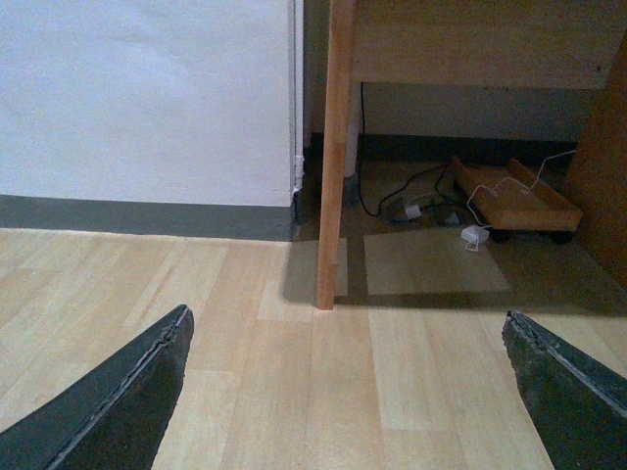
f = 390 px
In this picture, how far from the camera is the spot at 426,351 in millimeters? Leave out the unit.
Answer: 783
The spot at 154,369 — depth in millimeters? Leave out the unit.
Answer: 80
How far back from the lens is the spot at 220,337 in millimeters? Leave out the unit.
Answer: 813
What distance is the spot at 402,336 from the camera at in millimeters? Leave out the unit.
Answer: 820
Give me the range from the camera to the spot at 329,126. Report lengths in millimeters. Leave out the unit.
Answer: 679
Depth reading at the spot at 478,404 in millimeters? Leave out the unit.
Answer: 675
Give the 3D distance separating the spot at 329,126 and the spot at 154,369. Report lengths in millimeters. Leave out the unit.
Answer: 643
